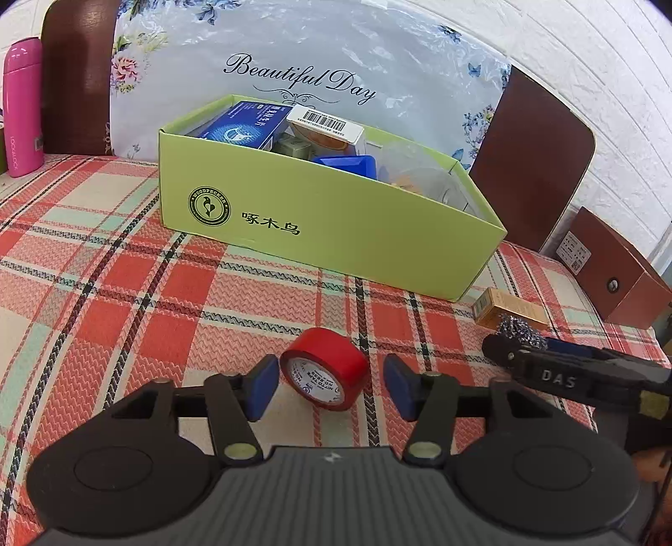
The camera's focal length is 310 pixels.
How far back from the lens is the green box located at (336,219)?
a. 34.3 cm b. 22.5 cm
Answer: b
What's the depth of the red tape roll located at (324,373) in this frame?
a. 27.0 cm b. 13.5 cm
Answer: b
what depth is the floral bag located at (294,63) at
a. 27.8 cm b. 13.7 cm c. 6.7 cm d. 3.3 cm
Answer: a
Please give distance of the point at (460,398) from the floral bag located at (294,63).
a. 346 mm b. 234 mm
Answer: a
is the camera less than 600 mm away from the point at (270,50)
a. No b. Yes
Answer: b
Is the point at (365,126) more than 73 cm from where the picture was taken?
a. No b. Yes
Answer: a
